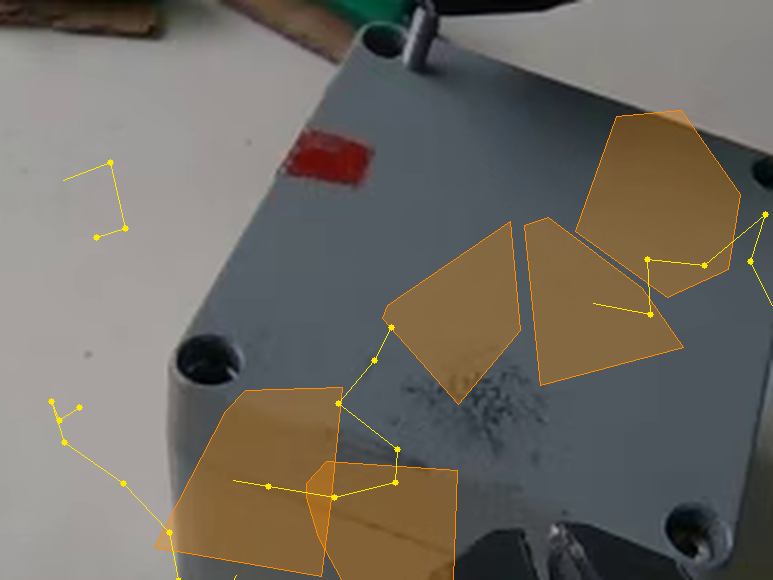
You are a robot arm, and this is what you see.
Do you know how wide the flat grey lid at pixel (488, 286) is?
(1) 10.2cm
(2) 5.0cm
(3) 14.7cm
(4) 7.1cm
(4) 7.1cm
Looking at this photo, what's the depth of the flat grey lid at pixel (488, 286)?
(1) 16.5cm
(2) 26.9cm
(1) 16.5cm
